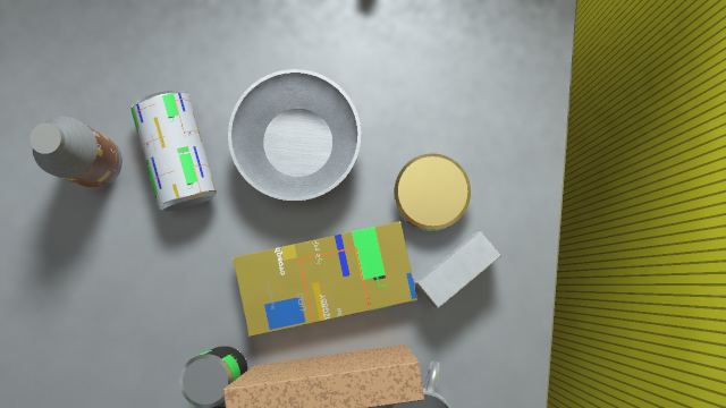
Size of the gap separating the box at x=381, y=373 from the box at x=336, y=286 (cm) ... 3.3
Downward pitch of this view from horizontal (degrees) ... 85
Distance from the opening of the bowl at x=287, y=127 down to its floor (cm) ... 5.8
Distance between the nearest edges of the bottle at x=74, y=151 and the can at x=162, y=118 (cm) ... 3.0
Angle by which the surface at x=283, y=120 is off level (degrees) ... 1
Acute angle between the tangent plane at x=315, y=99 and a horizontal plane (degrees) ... 51
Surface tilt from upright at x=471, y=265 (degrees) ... 90
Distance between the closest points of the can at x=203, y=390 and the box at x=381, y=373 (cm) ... 0.7
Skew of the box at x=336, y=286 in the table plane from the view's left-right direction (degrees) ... 12
